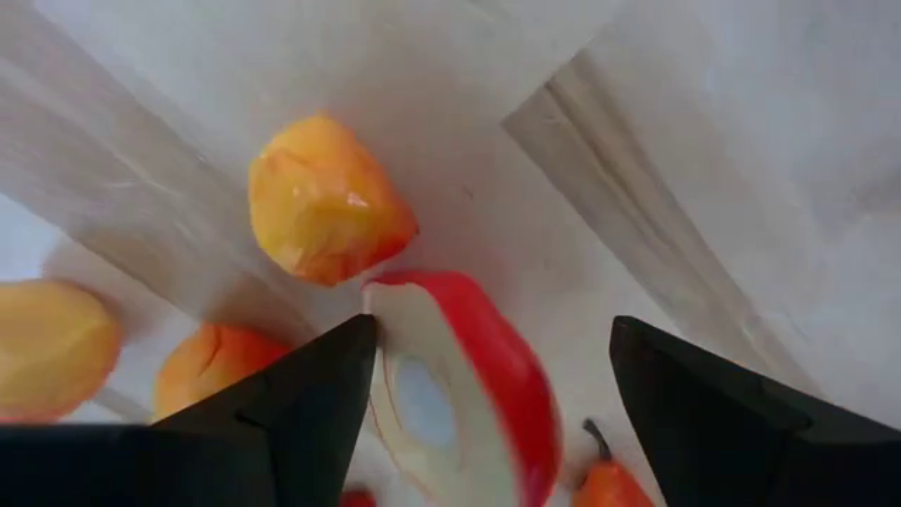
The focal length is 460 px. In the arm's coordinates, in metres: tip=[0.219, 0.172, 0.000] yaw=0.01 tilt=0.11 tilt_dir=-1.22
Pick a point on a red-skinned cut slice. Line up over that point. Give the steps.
Red-skinned cut slice: at (465, 395)
Spot straight below the gripper: (496, 334)
Offset right in the image ≈ -0.009 m
Offset up in the image ≈ -0.002 m
Image right, in the arm's axes = (cos(yaw), sin(yaw)) = (cos(0.01), sin(0.01)) = (1.000, 0.010)
Image up, in the arm's axes = (-sin(yaw), cos(yaw)) = (-0.010, 1.000)
Move = offset right × image right + offset up × image up = -0.009 × (1.000, 0.010) + (-0.002) × (-0.010, 1.000) = (-0.009, -0.002) m
New position = tip + move = (0.219, 0.172) + (-0.009, -0.002) = (0.210, 0.170) m
Distance to move = √((-0.009)² + (-0.002)²) = 0.009 m
Lined up to begin with (within 0.02 m)? 0.009 < 0.02, so yes
